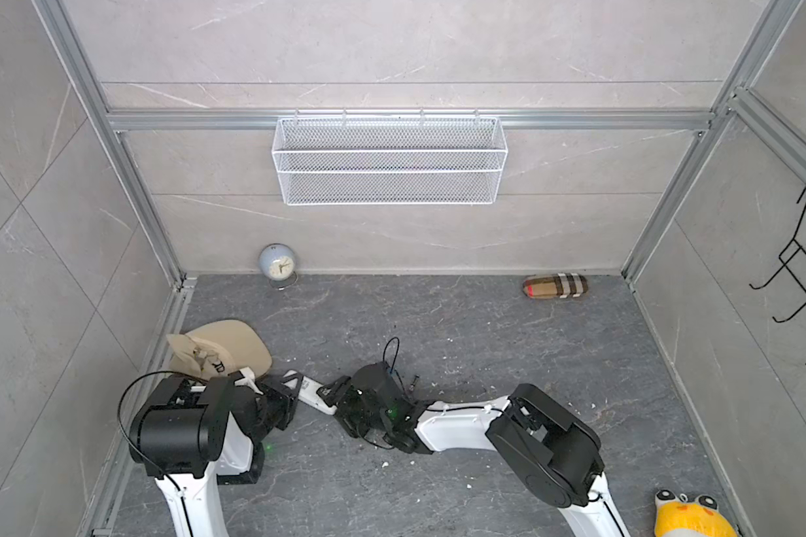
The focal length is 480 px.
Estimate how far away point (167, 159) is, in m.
1.008
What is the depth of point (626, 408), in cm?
99.4
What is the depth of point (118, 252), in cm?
102.4
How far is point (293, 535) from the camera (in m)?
0.833
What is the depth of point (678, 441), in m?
0.946
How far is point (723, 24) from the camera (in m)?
0.820
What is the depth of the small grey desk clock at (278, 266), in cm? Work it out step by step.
Edges: (270, 242), (286, 289)
Physical size: about 12.5 cm
Apparent size = sqrt((286 - 270)^2 + (289 - 242)^2) = 50 px
Distance = focal length * physical size / apparent size = 480 * 12.5 / 50 = 120.0 cm
